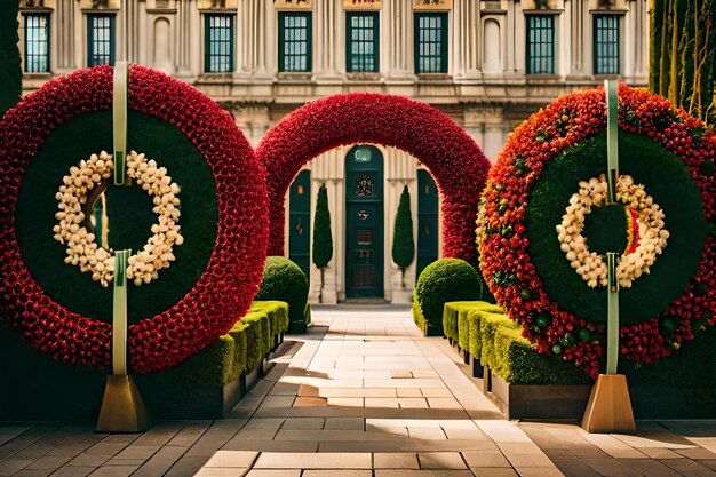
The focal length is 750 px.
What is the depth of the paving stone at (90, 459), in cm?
590.2
